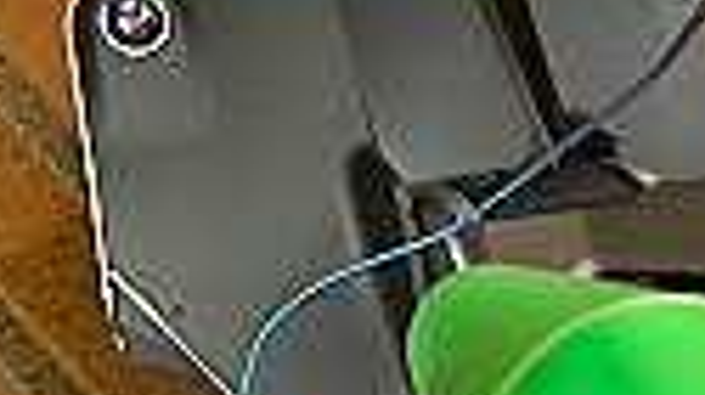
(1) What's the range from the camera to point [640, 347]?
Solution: 15.8 cm
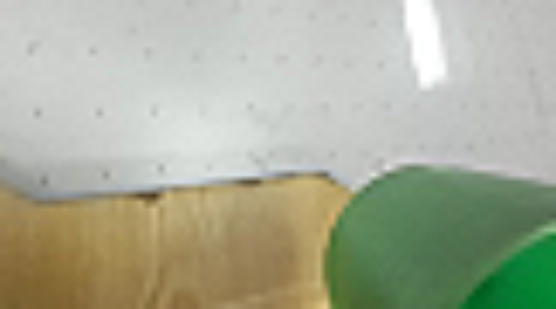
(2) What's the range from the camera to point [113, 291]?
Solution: 22.9 cm
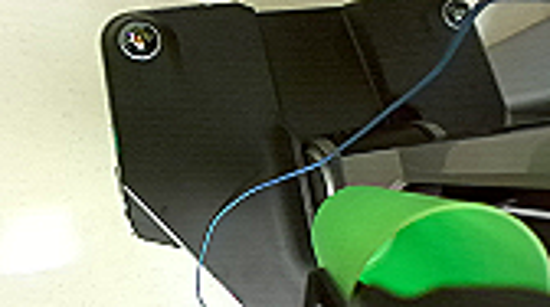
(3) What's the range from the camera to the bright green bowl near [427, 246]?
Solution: 17.2 cm
